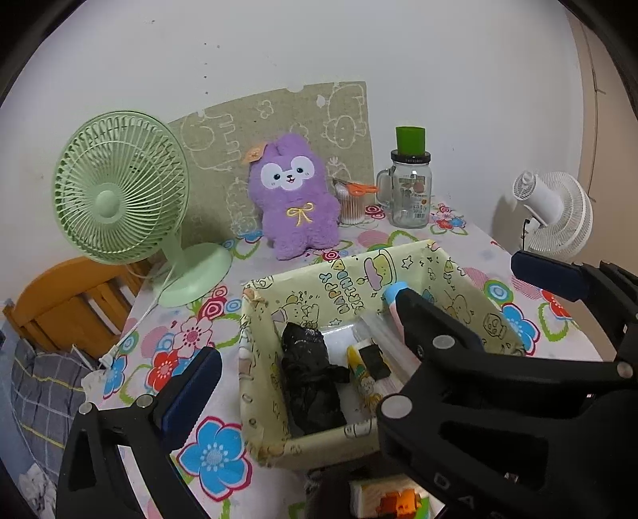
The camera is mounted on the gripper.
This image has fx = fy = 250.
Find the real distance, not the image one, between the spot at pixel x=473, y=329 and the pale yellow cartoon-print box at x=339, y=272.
134 mm

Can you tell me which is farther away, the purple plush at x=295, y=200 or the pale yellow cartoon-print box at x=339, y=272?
the purple plush

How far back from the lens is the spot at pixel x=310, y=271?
225 mm

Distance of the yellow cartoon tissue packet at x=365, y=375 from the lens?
183 mm

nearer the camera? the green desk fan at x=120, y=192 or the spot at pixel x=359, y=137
the green desk fan at x=120, y=192

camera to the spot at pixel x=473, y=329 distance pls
180 mm

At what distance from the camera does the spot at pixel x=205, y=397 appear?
90 mm

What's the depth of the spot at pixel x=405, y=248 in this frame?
233 mm

